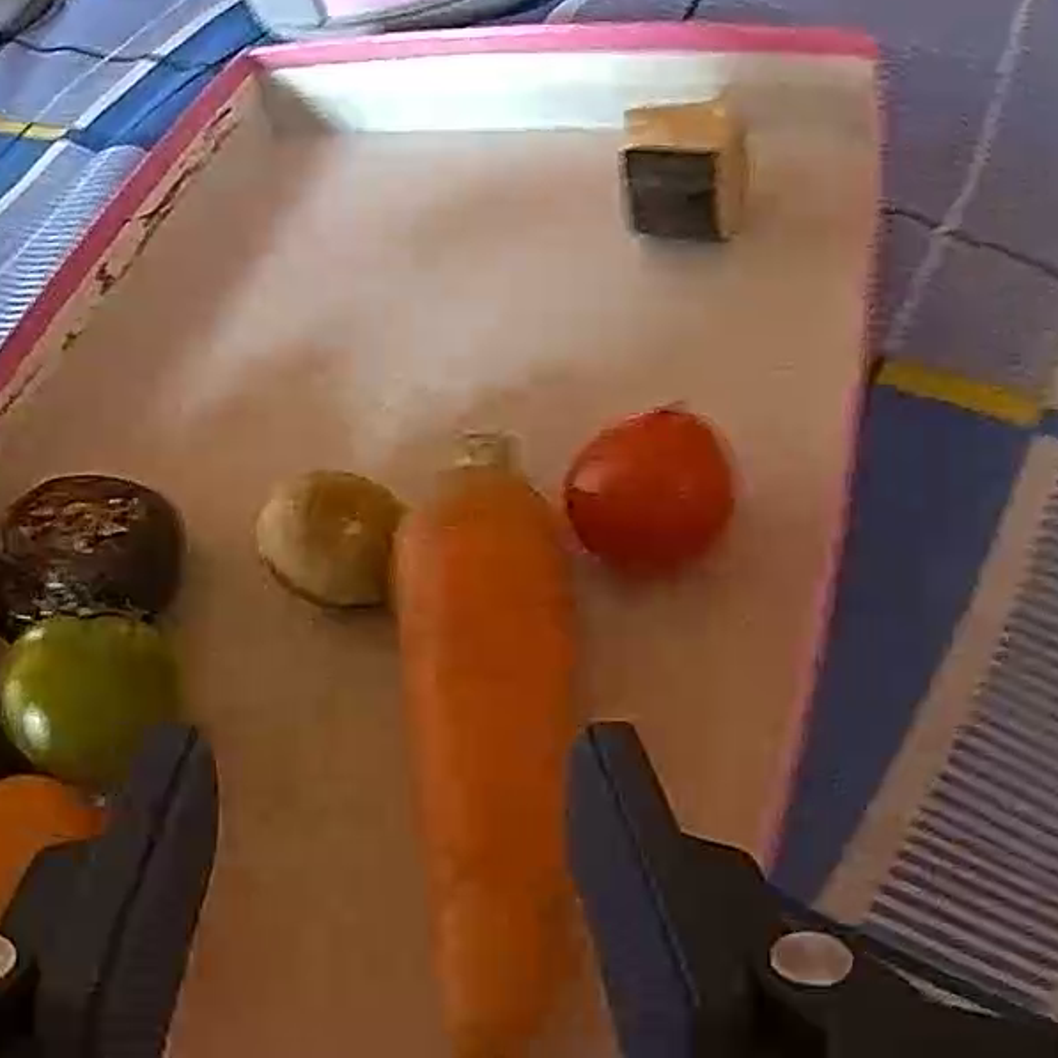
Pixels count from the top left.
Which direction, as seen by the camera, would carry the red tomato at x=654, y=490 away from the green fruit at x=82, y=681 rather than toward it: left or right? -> right
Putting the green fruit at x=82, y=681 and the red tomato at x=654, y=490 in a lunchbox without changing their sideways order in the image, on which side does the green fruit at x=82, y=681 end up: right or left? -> left
